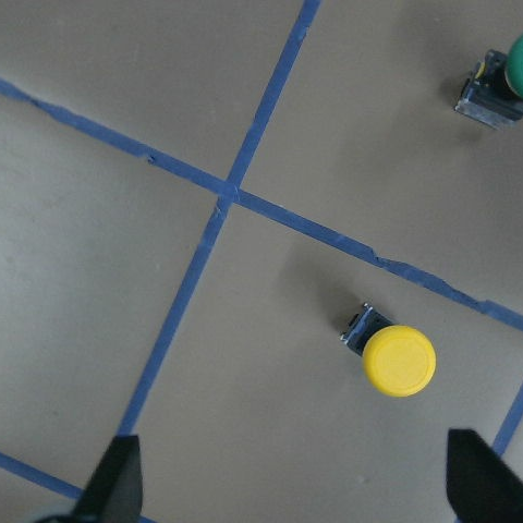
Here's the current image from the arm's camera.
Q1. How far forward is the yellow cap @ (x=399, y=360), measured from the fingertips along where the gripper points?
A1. About 117 mm

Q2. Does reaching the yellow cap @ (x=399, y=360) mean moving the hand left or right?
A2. Right

